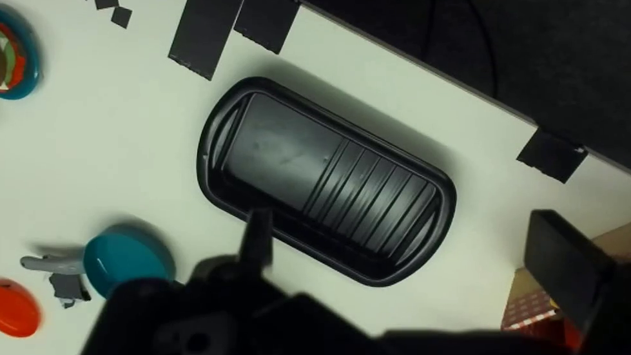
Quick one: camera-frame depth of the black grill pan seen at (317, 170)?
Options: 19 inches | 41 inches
19 inches
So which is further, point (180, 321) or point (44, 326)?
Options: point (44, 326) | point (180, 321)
point (44, 326)
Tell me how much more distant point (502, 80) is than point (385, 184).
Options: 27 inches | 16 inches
27 inches
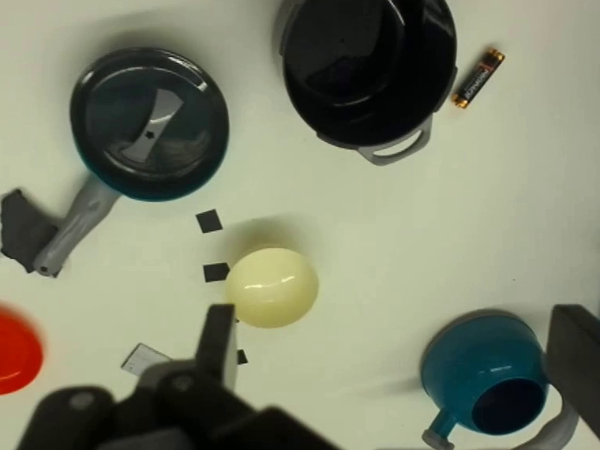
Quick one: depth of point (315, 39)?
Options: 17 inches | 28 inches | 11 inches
17 inches
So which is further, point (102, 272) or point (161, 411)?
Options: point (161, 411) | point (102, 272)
point (102, 272)
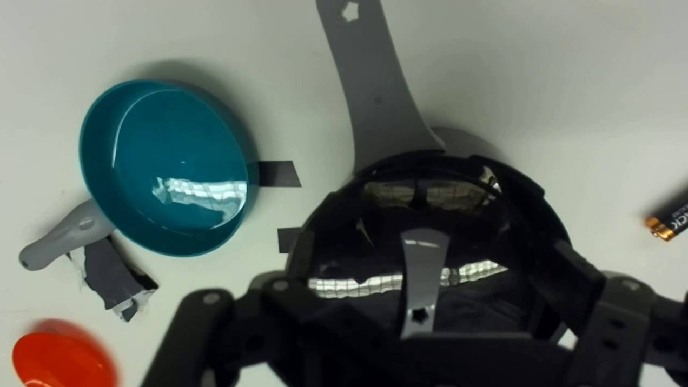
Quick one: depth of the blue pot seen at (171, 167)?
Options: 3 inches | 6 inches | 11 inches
11 inches
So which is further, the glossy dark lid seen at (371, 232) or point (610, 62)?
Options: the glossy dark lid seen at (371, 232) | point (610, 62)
point (610, 62)
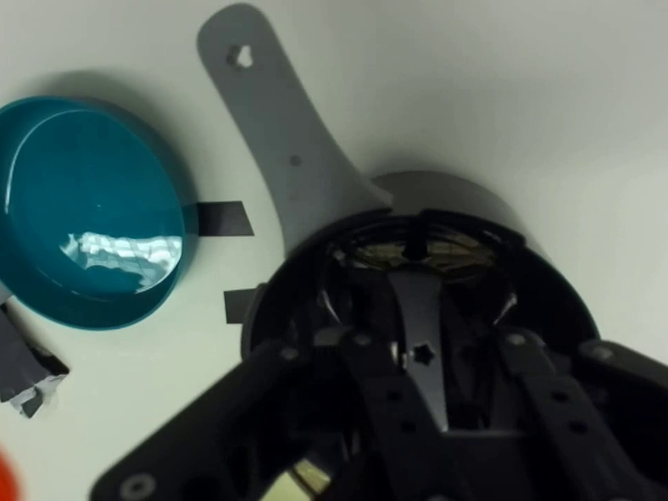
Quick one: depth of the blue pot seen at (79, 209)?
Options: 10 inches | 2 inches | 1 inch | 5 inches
10 inches
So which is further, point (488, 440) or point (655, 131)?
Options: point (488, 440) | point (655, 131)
point (655, 131)
